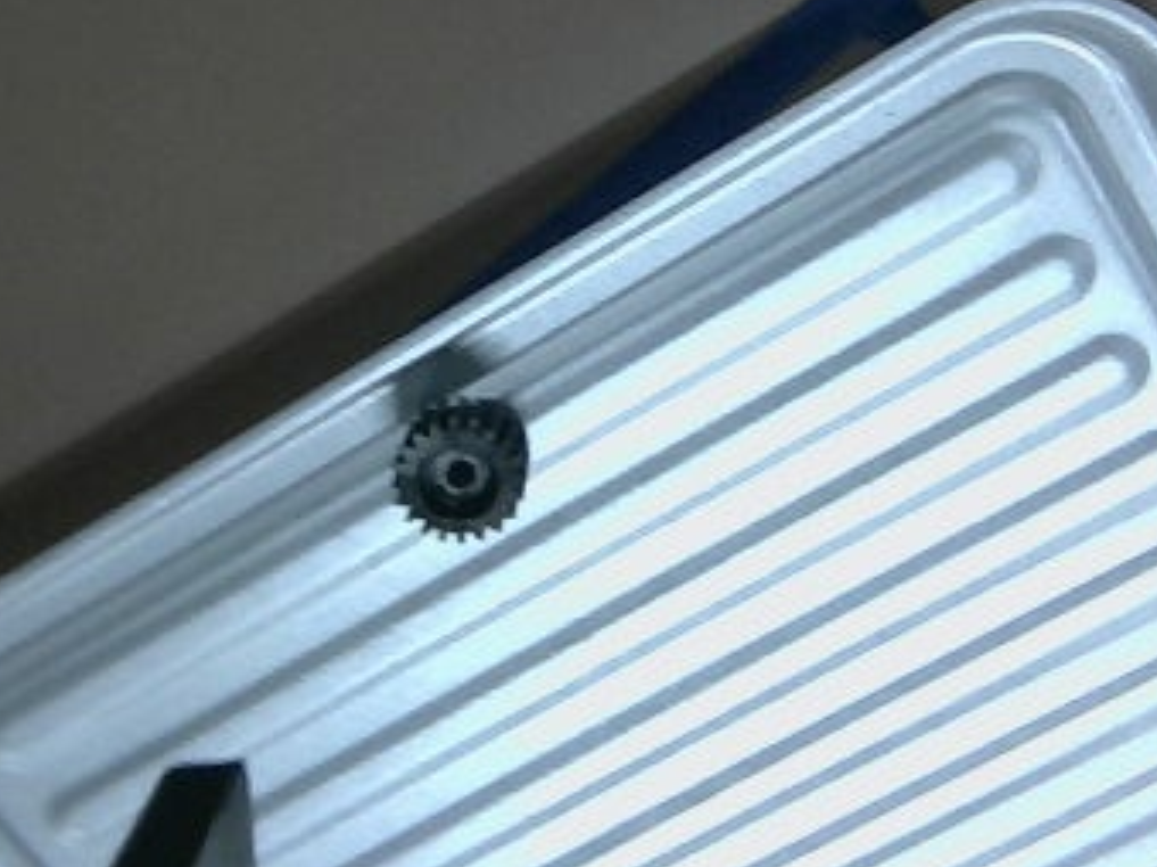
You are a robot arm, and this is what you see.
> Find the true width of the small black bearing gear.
about 20 millimetres
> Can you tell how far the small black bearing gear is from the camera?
about 252 millimetres
